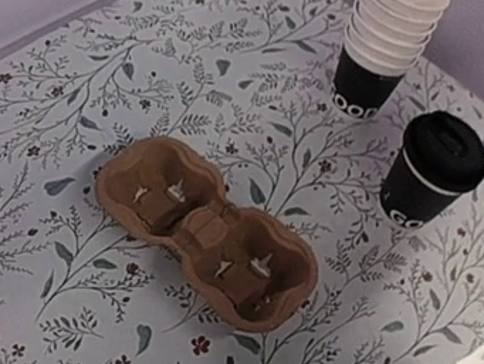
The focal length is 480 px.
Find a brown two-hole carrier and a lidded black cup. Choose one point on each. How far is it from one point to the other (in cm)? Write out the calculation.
Brown two-hole carrier: at (206, 228), depth: about 41.7 cm
Lidded black cup: at (433, 168), depth: about 40.5 cm
Offset across the image: about 20.9 cm
Depth offset = 41.7 - 40.5 = 1.2 cm
Distance = sqrt(offset across the image^2 + depth offset^2) = sqrt(20.9^2 + 1.2^2) = 20.9 cm
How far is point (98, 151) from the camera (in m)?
0.500
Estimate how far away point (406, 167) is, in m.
0.428
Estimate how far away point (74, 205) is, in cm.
46.1
